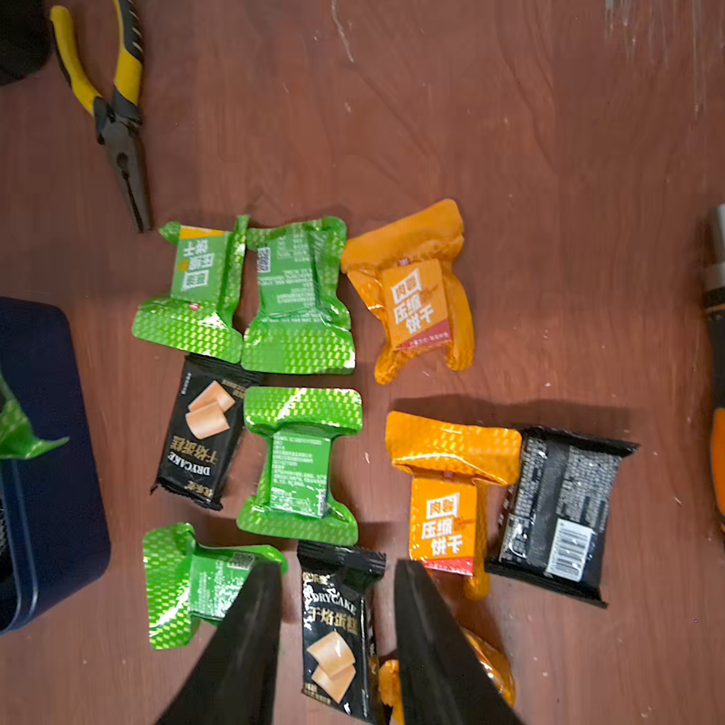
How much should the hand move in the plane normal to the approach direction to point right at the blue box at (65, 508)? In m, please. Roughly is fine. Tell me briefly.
Go 0.17 metres to the left and 0.10 metres down.
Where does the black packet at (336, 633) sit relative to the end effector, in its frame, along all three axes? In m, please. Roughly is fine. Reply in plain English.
0.01 metres to the left, 0.13 metres down and 0.07 metres forward in the hand's frame.
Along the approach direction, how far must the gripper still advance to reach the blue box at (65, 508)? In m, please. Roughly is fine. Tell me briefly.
I'd say 0.12 metres.
